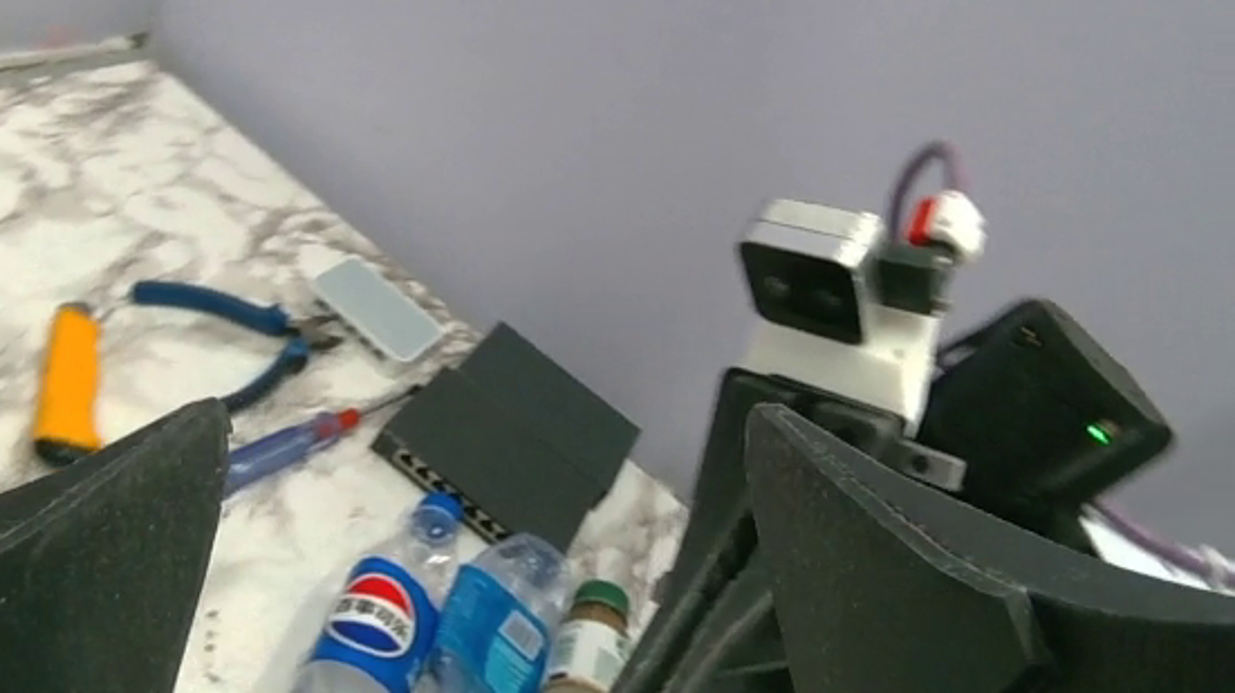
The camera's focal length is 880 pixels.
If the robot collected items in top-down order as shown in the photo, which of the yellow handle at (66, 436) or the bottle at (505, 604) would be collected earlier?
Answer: The yellow handle.
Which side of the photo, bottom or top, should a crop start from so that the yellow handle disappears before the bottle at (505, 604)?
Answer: Top.
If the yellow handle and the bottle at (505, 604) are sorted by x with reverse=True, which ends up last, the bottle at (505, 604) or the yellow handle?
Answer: The yellow handle.
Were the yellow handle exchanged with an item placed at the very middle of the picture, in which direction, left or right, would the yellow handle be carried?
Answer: Right.
